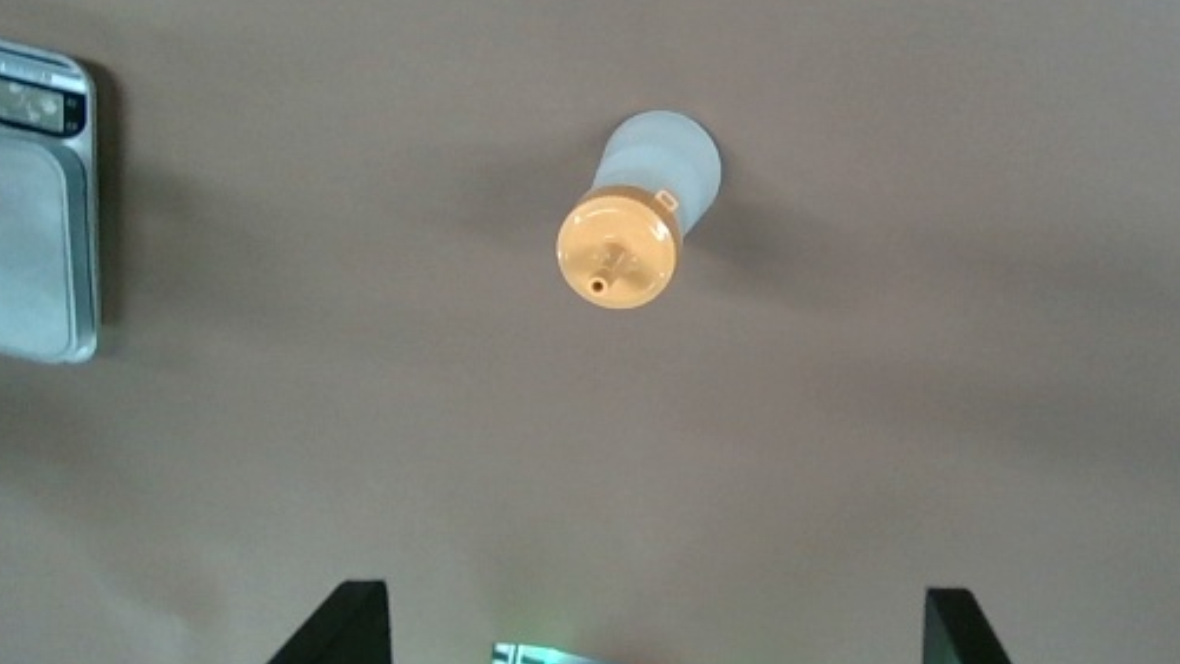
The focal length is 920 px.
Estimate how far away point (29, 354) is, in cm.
58.2
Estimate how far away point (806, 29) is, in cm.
51.3
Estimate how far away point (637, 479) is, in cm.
62.4
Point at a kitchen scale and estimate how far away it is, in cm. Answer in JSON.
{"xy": [29, 198], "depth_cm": 54.3}
